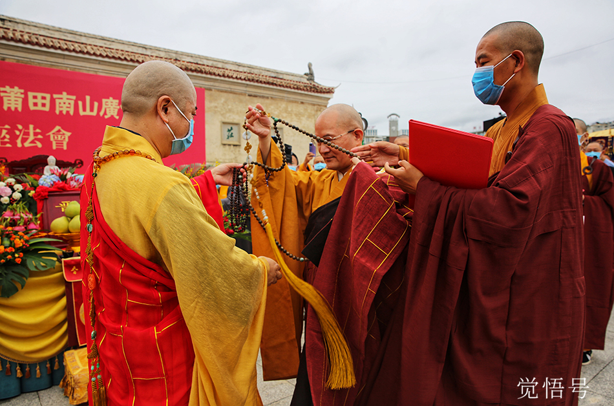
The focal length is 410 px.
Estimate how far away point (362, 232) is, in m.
1.079
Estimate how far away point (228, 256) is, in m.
0.930
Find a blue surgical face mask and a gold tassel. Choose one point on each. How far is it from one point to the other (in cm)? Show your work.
Blue surgical face mask: at (181, 141), depth ≈ 105.7 cm
Gold tassel: at (327, 325), depth ≈ 115.8 cm
Difference across the image ≈ 63.0 cm
Depth difference = 115.8 - 105.7 = 10.1 cm
Total distance = sqrt(difference across the image^2 + depth difference^2) = sqrt(63.0^2 + 10.1^2) = 63.8 cm
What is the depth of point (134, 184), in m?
0.900
